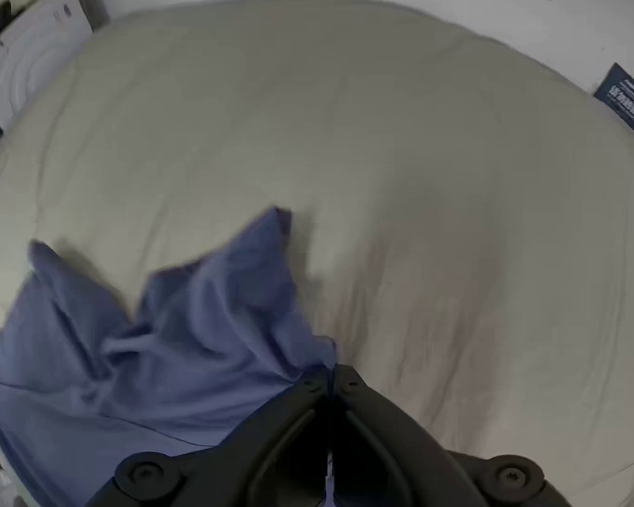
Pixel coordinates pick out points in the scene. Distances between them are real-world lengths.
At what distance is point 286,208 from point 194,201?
0.267 ft

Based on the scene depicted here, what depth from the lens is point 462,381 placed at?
5.96 inches

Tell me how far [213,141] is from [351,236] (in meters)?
0.17

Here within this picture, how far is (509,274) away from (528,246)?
4.2 cm

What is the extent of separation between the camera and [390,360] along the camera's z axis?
16.0cm

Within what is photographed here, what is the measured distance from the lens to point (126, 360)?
7.07 inches

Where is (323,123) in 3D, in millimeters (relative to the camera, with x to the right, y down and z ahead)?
(5, -129, 242)

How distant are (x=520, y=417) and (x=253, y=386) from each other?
20.4 centimetres

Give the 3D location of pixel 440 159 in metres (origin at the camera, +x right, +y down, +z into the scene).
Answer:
(0.118, -0.091, 0.225)

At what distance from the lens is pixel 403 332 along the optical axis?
0.17 m

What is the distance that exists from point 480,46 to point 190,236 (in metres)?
0.67

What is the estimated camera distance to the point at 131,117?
0.26 meters

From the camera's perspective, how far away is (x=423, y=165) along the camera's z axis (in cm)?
22.1

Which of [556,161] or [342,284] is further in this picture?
[556,161]

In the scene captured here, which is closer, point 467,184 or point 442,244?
point 442,244

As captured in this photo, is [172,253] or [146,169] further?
[146,169]

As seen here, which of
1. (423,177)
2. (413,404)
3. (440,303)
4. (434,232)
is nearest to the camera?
(413,404)

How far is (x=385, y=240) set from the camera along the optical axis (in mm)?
193

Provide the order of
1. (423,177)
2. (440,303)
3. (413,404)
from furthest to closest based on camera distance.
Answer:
(423,177) > (440,303) > (413,404)

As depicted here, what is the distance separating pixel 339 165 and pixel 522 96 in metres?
0.38

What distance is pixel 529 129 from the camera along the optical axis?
0.26 metres

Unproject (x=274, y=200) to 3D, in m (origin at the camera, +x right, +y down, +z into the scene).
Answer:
(-0.034, -0.042, 0.206)

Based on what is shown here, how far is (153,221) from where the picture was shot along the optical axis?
0.20 metres
